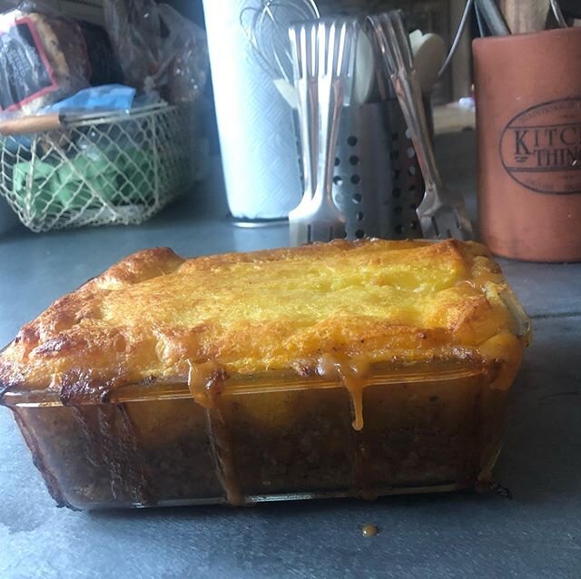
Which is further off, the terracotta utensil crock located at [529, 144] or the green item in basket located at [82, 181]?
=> The farther one is the green item in basket.
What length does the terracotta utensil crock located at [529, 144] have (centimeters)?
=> Looks like 17 cm.
